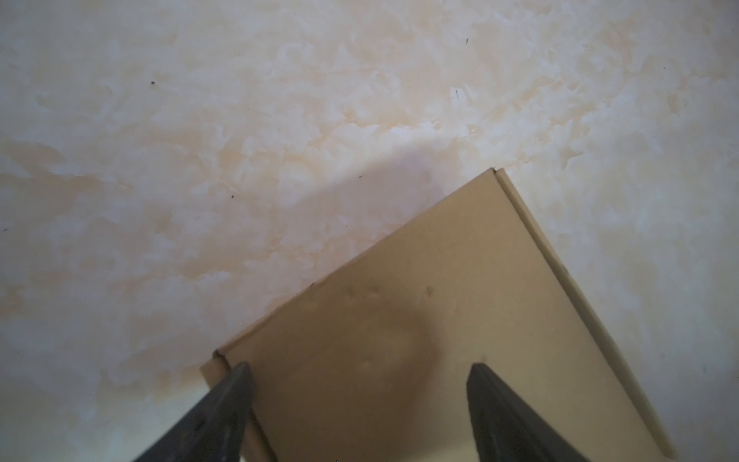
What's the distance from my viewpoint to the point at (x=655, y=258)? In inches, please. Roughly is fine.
Roughly 8 inches from the viewpoint.
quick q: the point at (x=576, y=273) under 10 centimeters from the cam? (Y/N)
N
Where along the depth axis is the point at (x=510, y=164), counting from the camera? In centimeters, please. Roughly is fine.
20 centimeters or so.
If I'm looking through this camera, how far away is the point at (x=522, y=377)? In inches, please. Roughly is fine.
The depth is 5 inches.
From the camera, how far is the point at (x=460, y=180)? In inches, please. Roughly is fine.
7 inches or so.
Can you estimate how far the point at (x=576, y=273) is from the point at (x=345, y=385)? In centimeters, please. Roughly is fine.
Estimated: 19 centimeters.
